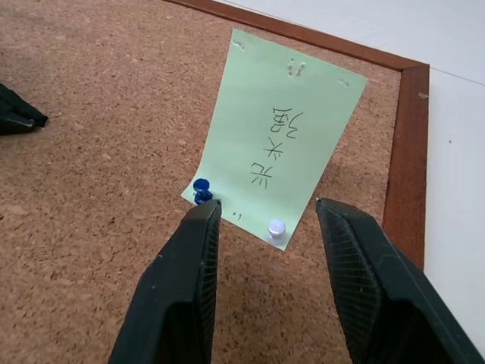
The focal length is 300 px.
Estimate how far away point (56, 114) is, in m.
0.151
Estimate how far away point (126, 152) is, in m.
0.141
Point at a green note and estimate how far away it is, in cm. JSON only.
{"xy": [285, 105], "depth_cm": 11.4}
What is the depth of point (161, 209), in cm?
12.6
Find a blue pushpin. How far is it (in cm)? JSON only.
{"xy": [201, 185], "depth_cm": 12.2}
